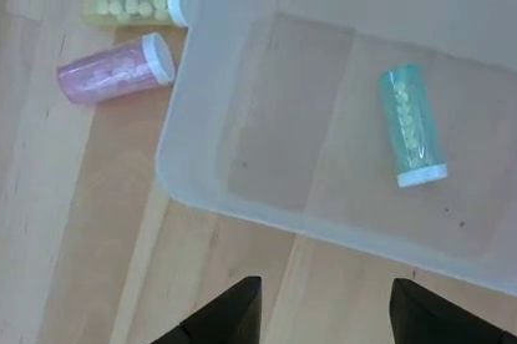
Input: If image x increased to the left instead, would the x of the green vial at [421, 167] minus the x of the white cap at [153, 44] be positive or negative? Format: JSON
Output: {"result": "negative"}
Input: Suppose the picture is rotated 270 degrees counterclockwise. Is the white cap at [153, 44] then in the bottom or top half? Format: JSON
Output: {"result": "top"}
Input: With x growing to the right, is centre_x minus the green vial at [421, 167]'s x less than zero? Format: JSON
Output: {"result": "yes"}
